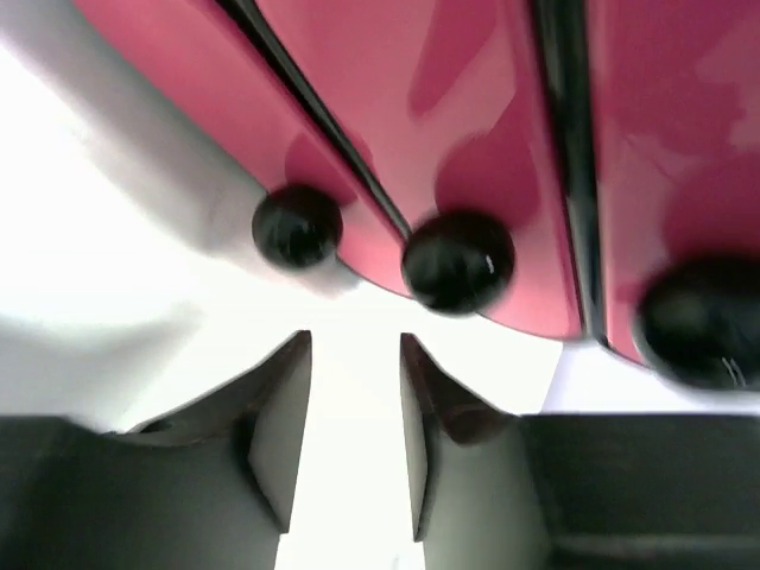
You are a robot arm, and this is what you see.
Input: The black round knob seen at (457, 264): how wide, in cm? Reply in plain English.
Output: A grasp on the black round knob seen at (457, 264) requires a jaw opening of about 2.9 centimeters.
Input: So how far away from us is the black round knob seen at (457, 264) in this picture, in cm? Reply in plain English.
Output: In this image, the depth of the black round knob seen at (457, 264) is roughly 12.0 centimeters.
